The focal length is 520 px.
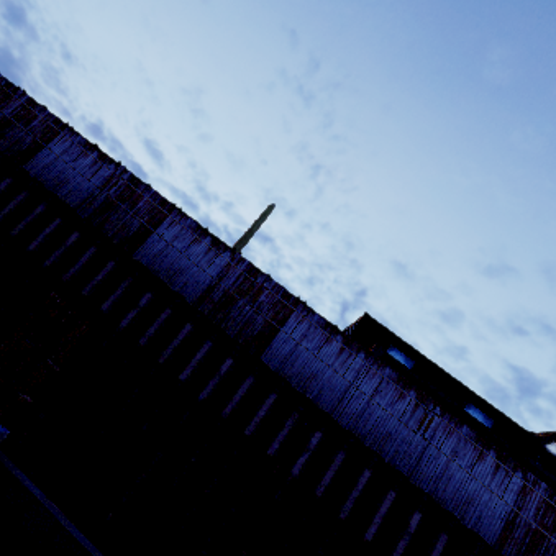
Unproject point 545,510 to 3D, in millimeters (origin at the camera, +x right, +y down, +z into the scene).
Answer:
(5465, 4751, 12979)

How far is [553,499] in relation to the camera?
13087mm

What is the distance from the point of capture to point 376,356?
13336mm

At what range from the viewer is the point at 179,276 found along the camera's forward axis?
13.0 metres

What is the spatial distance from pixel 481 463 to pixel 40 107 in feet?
46.6

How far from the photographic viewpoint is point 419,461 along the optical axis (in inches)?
503

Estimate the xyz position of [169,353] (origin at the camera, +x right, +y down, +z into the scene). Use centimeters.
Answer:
(-210, 136, 997)

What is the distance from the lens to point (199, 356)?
10.1m

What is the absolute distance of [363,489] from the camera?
9.97m

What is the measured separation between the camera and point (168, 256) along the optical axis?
13090 millimetres

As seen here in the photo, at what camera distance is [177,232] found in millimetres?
13349

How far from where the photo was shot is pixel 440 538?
9.95 meters

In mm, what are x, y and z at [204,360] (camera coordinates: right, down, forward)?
(-1468, 1480, 10118)

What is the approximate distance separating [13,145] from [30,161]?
2.45ft
